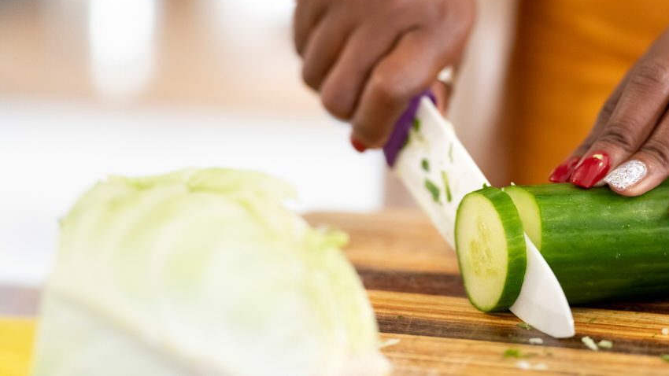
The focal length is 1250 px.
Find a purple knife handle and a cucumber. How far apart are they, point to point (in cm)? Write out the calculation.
Purple knife handle: pixel (411, 108), depth: about 55.3 cm
Cucumber: pixel (490, 249), depth: about 47.3 cm
Offset across the image: about 6.1 cm
Depth offset = 55.3 - 47.3 = 8.0 cm
Straight-line distance = sqrt(offset across the image^2 + depth offset^2) = sqrt(6.1^2 + 8.0^2) = 10.1 cm
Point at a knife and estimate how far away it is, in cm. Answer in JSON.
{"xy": [449, 184], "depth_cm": 52.8}
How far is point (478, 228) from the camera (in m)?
0.480
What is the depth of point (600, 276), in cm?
48.5
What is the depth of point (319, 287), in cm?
40.0
